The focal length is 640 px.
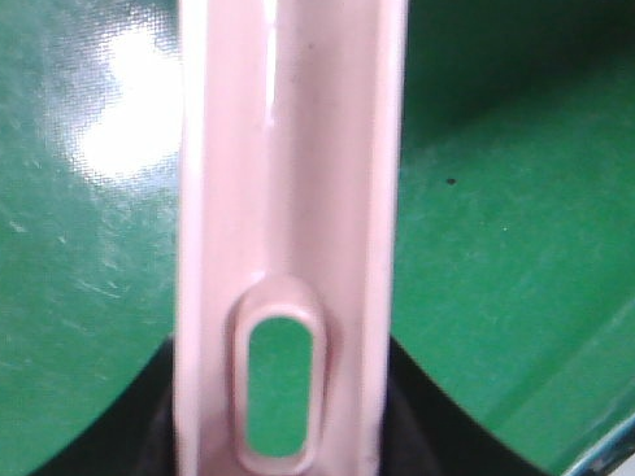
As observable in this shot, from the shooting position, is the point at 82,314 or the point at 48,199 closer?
the point at 48,199

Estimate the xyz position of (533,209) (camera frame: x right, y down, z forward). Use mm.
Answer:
(64, -9, 195)

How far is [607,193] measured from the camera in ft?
0.630

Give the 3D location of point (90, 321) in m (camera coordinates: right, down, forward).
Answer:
(-0.079, 0.029, 0.219)

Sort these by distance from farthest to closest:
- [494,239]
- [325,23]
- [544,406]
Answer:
[544,406] > [494,239] > [325,23]

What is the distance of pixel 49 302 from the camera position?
0.215 metres

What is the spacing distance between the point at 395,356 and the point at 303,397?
0.396 ft

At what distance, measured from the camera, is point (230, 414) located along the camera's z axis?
89 millimetres

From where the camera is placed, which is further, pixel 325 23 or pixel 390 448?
pixel 325 23

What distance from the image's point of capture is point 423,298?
21.2 cm

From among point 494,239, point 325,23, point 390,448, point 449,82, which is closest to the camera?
point 390,448

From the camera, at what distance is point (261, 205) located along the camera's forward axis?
11.6 cm

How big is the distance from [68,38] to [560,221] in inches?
5.96

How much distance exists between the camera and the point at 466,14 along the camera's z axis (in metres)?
0.167

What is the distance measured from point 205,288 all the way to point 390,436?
0.115 feet

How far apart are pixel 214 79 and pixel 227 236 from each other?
0.028 metres

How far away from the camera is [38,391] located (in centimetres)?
23.5

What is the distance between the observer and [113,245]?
0.204 m

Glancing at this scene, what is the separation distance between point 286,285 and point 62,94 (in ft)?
0.348

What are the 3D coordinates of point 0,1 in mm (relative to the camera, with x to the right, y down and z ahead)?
(-86, -64, 167)

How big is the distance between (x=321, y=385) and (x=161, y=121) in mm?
112

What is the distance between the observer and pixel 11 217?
199mm

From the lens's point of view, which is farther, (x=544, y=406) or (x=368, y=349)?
(x=544, y=406)
